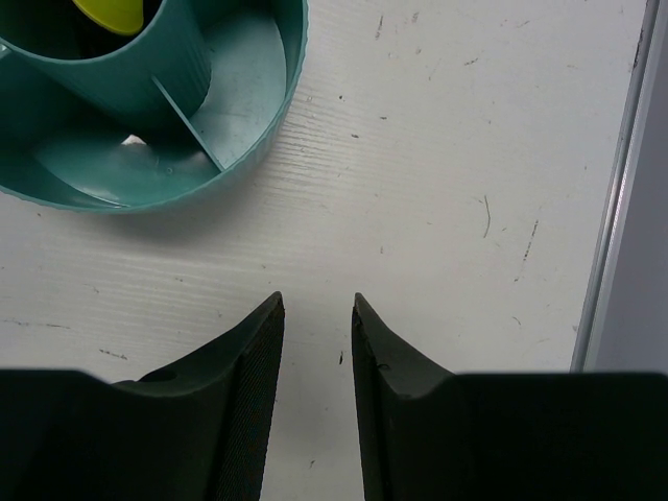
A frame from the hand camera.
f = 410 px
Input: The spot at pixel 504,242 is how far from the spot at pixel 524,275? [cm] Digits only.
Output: 2.8
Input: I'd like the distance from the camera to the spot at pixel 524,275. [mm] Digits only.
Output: 286
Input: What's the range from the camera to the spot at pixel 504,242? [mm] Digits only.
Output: 281
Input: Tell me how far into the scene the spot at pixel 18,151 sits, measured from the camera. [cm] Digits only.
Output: 18.3
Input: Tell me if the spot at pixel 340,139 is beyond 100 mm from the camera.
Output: yes
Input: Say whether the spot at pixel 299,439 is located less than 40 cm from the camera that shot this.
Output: yes
